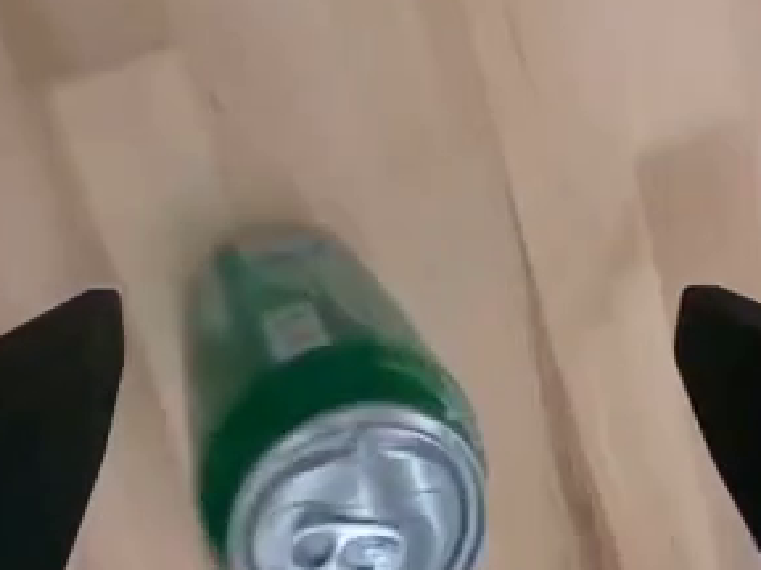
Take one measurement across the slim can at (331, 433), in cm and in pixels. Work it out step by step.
Physical size ≈ 5.3 cm
Edges: (195, 447), (471, 419)
Apparent size = √((471 − 195)² + (447 − 419)²) = 277 px
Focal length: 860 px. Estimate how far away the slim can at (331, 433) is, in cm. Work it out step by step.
Depth = focal length × physical size / apparent size = 860 × 5.3 / 277 = 16.5 cm
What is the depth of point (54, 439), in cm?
8.6
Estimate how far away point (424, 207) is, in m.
0.284
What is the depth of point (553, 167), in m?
0.291
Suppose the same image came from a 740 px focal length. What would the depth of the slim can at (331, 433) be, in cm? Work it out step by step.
Depth = focal length × physical size / apparent size = 740 × 5.3 / 277 = 14.2 cm
